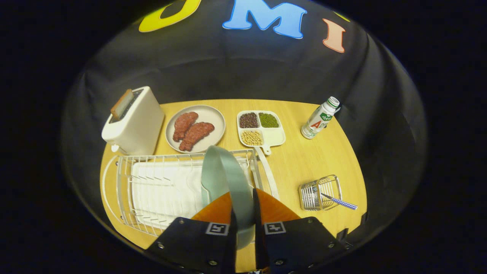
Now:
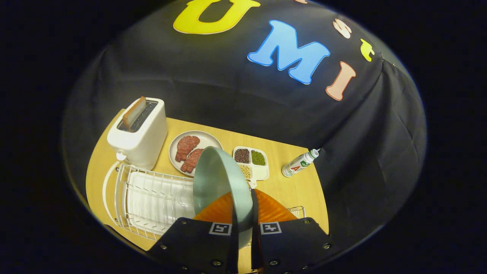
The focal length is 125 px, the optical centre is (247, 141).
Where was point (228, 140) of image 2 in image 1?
[230, 108]
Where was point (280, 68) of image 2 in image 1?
[262, 28]
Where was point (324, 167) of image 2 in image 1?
[351, 125]
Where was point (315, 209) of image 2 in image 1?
[350, 177]
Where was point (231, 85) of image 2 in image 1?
[217, 53]
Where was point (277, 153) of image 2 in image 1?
[291, 112]
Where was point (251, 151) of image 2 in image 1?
[258, 114]
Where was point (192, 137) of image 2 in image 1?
[189, 113]
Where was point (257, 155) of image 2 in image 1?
[266, 118]
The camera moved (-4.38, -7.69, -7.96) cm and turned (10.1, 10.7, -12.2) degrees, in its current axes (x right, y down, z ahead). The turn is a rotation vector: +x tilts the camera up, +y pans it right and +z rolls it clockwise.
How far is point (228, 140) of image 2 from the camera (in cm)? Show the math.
Same point in image 1: (230, 108)
Lens distortion: too large to triangulate
Estimated depth ≈ 56.0 cm
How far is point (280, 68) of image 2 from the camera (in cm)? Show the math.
Same point in image 1: (262, 28)
Lens distortion: too large to triangulate
Estimated depth ≈ 43.4 cm
